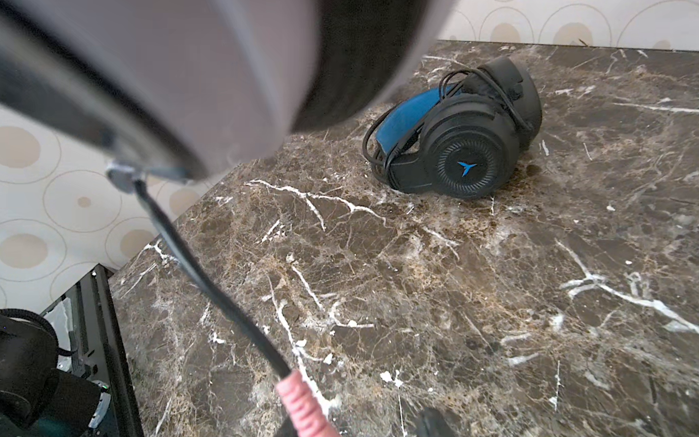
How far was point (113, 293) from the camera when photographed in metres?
0.564

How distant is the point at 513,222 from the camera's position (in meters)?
0.340

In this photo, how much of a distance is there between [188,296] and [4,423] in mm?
202

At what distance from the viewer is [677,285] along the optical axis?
9.76 inches

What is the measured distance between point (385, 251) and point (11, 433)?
15.35 inches

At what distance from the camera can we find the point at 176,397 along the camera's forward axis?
1.247ft

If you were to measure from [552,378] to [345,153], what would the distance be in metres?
0.394

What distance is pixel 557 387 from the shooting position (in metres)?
0.239

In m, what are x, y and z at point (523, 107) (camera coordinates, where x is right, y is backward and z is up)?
(0.170, -0.330, 0.100)

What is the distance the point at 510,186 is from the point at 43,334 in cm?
50.7

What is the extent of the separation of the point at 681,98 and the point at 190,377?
0.603 metres

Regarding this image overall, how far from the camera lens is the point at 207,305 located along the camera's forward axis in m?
0.453

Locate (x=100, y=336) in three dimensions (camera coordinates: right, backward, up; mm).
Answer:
(-354, -499, -158)

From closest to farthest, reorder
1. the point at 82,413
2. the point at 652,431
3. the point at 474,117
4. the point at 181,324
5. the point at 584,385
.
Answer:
the point at 652,431 < the point at 584,385 < the point at 474,117 < the point at 82,413 < the point at 181,324

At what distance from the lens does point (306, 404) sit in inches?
3.21

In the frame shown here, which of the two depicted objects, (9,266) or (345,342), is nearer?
(345,342)

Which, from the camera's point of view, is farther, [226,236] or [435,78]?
[435,78]

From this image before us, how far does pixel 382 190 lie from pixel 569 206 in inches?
8.41

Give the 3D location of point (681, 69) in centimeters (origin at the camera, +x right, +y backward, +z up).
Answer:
(37.2, -37.3, 15.5)

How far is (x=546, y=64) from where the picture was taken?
0.476 metres

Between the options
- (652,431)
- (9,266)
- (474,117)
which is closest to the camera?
(652,431)

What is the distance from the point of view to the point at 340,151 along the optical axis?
554 millimetres

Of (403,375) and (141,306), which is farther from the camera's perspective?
(141,306)
